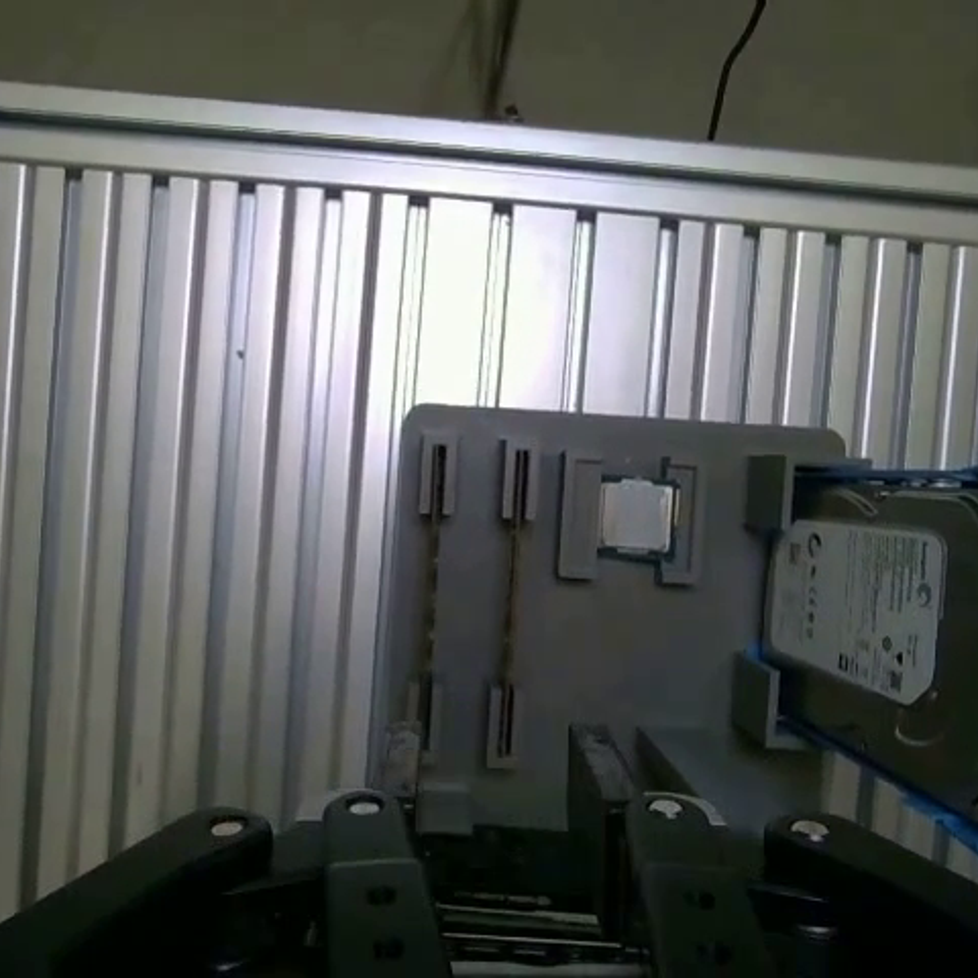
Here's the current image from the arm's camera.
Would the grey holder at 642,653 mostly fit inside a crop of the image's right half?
yes
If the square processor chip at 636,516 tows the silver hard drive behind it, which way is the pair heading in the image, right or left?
left
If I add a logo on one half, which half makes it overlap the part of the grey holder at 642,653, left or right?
right
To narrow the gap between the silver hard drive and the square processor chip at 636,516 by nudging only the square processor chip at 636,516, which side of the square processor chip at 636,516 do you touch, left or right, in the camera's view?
left
